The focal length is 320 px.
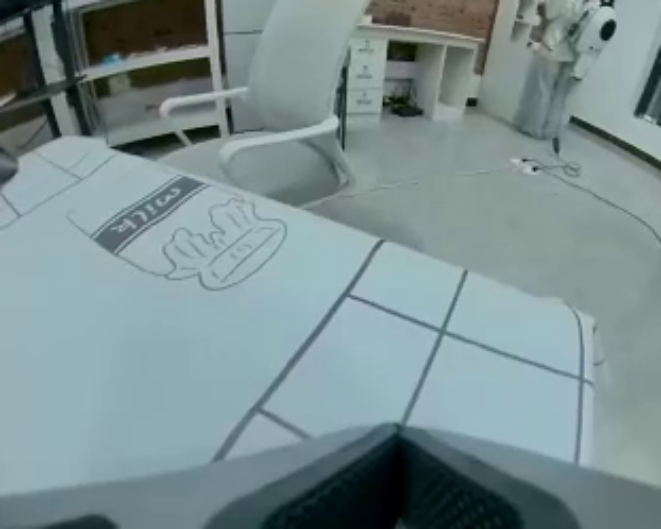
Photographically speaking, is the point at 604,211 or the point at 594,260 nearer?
the point at 594,260

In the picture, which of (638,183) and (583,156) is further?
(583,156)

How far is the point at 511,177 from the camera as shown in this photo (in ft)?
5.78

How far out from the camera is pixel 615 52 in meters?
2.24

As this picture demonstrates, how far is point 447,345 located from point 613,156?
11.882 ft

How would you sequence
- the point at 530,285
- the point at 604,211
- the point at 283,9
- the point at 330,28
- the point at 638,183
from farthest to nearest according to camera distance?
the point at 638,183 → the point at 604,211 → the point at 530,285 → the point at 283,9 → the point at 330,28

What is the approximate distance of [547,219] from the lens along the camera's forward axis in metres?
1.41

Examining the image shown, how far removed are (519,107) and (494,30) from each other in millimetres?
890

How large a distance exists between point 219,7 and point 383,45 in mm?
1132

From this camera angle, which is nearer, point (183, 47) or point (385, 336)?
point (385, 336)

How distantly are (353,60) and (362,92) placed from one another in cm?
24.4

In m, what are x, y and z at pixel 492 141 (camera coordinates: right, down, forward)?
(1.268, -1.025, 2.267)

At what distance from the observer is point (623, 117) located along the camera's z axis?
7.896ft

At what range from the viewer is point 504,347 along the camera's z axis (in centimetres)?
12.5

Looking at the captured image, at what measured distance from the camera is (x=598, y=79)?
8.323 feet

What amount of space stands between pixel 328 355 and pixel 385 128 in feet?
8.33

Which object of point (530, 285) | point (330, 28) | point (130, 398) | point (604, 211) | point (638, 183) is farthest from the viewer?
point (638, 183)

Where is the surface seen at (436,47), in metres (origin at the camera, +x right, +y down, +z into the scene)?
(0.801, -1.827, 2.268)

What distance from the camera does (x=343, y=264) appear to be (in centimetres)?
16.3

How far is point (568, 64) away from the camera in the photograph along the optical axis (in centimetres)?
209.1

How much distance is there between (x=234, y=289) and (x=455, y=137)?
101.07 inches

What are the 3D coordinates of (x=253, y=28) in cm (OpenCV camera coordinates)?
(-53.3, -144.5, 176.7)

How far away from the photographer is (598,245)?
124.0cm
